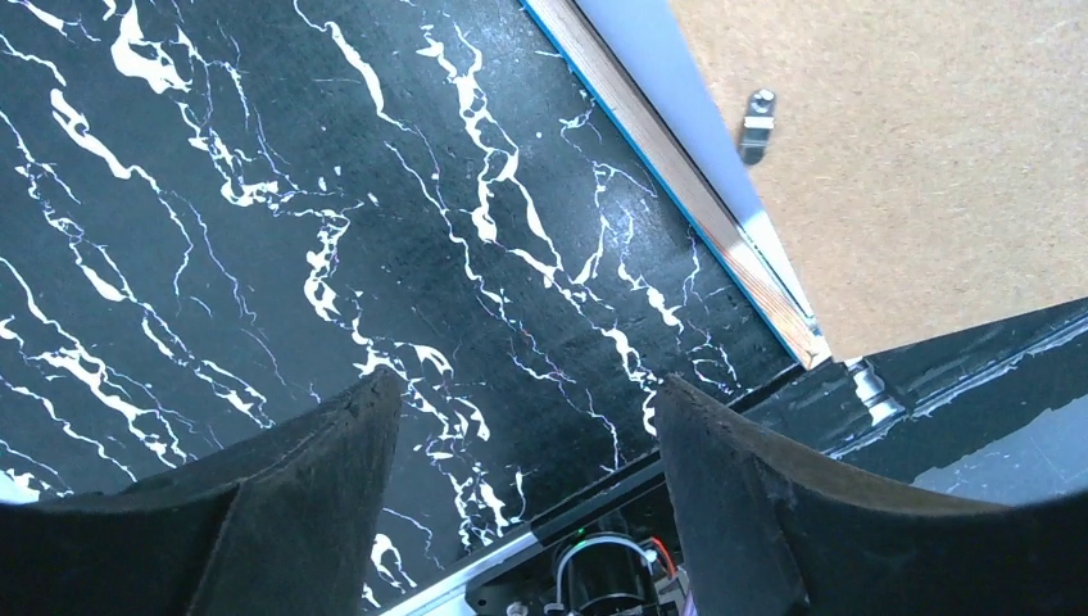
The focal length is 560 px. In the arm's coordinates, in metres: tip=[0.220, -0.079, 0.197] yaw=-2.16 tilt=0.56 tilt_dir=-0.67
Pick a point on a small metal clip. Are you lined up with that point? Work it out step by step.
Small metal clip: pixel (757, 128)
Where the gripper would land: (512, 246)
Error right in the image ≈ 0.073 m
Error up in the image ≈ 0.066 m
Image right, in the arm's axes = (cos(yaw), sin(yaw)) = (cos(-2.16), sin(-2.16)) = (-0.556, -0.831)
Image up, in the arm's axes = (-sin(yaw), cos(yaw)) = (0.831, -0.556)
Move = error right * image right + error up * image up = 0.073 * (-0.556, -0.831) + 0.066 * (0.831, -0.556) = (0.014, -0.097) m
Target = tip + move = (0.220, -0.079) + (0.014, -0.097) = (0.234, -0.176) m
Distance to move = sqrt(0.014^2 + (-0.097)^2) = 0.098 m
Lined up (within 0.02 m)? 0.098 >= 0.02, so no
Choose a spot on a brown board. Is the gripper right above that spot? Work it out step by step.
Brown board: pixel (919, 176)
Where the gripper would land: (512, 246)
Error right in the image ≈ 0.123 m
Error up in the image ≈ 0.052 m
Image right, in the arm's axes = (cos(yaw), sin(yaw)) = (cos(-2.16), sin(-2.16)) = (-0.556, -0.831)
Image up, in the arm's axes = (-sin(yaw), cos(yaw)) = (0.831, -0.556)
Move = error right * image right + error up * image up = 0.123 * (-0.556, -0.831) + 0.052 * (0.831, -0.556) = (-0.025, -0.131) m
Target = tip + move = (0.220, -0.079) + (-0.025, -0.131) = (0.195, -0.210) m
Distance to move = sqrt((-0.025)^2 + (-0.131)^2) = 0.133 m
Lined up (within 0.02 m)? 0.133 >= 0.02, so no
